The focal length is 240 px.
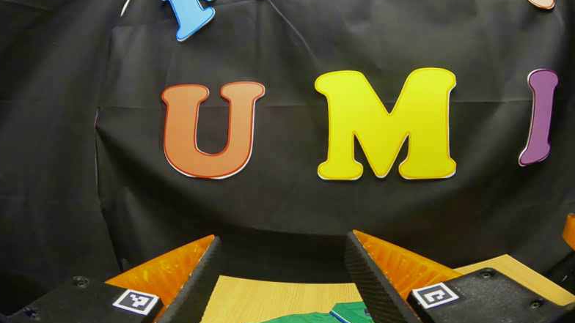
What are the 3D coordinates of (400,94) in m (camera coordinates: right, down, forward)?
(0.257, -0.162, 0.462)

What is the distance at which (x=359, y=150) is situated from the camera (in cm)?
50.1

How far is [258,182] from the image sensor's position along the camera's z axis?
54.0 cm

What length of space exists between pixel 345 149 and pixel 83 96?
789 mm

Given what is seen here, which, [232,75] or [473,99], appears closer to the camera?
[473,99]

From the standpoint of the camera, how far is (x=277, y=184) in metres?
0.534

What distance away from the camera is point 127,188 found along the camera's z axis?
1.933ft

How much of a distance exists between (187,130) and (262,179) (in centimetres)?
24.7

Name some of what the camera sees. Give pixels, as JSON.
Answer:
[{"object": "wooden table", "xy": [223, 313]}]

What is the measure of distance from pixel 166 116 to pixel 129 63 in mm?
279

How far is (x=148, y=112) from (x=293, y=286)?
65.5 cm

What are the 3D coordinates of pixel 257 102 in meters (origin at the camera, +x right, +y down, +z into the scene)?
(-0.073, -0.158, 0.541)

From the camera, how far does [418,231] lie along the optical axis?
49.2 cm

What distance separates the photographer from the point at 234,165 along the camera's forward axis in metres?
0.547

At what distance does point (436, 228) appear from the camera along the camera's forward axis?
48.0cm

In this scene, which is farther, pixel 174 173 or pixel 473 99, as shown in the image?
pixel 174 173

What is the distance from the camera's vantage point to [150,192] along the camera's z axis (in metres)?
0.588
